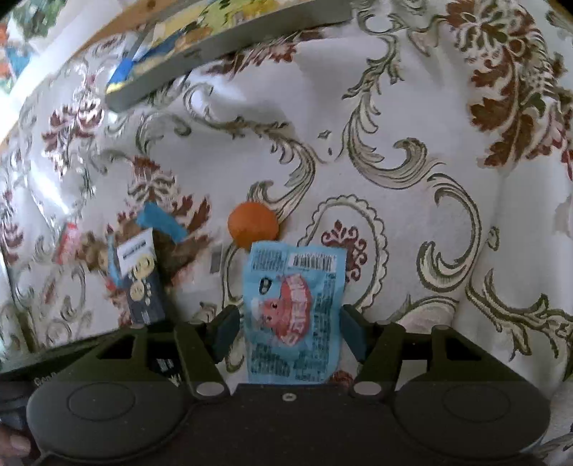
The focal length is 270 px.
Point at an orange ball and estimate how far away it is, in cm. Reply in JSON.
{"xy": [253, 225], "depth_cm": 18.9}
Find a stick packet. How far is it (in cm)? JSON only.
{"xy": [141, 283], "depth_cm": 19.4}
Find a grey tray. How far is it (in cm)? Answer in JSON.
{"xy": [222, 43], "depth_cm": 22.7}
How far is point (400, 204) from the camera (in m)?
0.17
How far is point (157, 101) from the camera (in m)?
0.29
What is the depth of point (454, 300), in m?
0.13
